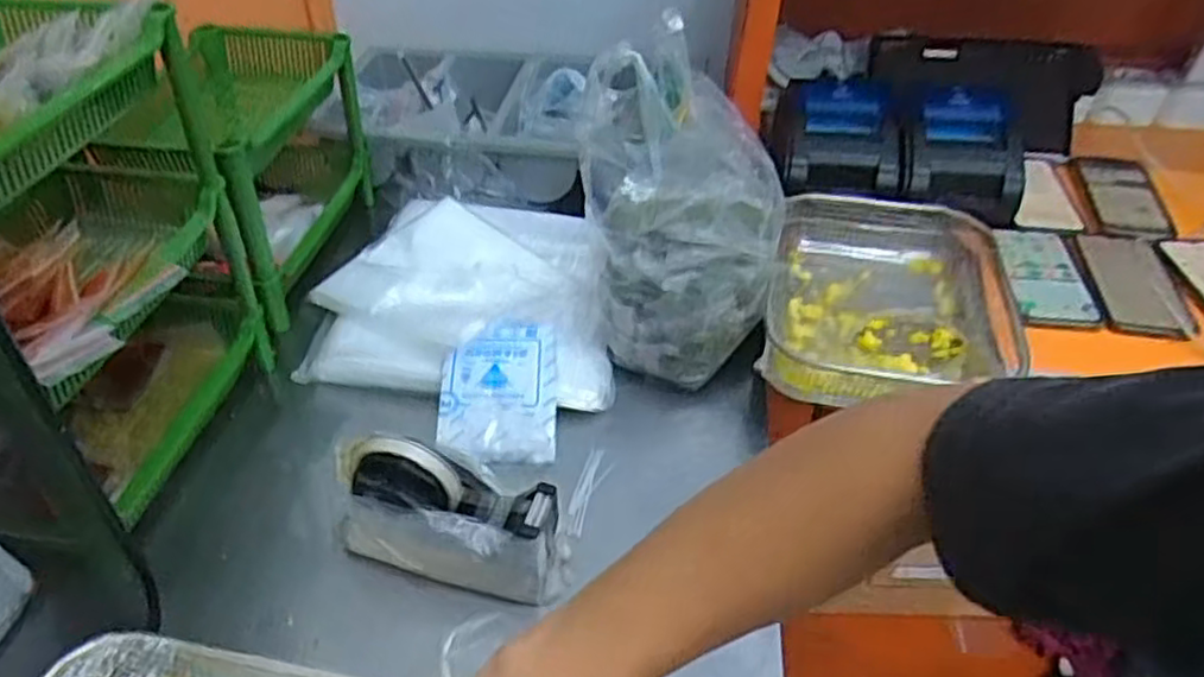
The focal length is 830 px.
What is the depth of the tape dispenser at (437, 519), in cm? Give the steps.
Edge pixels: (342, 480), (559, 552)
Actual span parallel to the image plane ≈ 17.4 cm
Span in pixels = √((559 - 342)² + (552 - 480)²) = 229 px
Distance from the camera = focal length · actual span / span in pixels = 830 · 17.4 / 229 = 63.1 cm
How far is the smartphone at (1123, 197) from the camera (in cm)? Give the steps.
Edge pixels: (1071, 160), (1175, 235)
Actual span parallel to the image plane ≈ 15.1 cm
Span in pixels = √((1175 - 1071)² + (235 - 160)²) = 128 px
Distance from the camera = focal length · actual span / span in pixels = 830 · 15.1 / 128 = 97.9 cm
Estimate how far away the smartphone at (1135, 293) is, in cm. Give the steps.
Edge pixels: (1076, 237), (1195, 332)
Actual span parallel to the image plane ≈ 15.8 cm
Span in pixels = √((1195 - 1076)² + (332 - 237)²) = 152 px
Distance from the camera = focal length · actual span / span in pixels = 830 · 15.8 / 152 = 86.3 cm
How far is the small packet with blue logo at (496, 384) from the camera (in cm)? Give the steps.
Edge pixels: (496, 320), (496, 464)
Actual span parallel to the image plane ≈ 13.3 cm
Span in pixels = 464 - 320 = 144 px
Distance from the camera = focal length · actual span / span in pixels = 830 · 13.3 / 144 = 76.7 cm
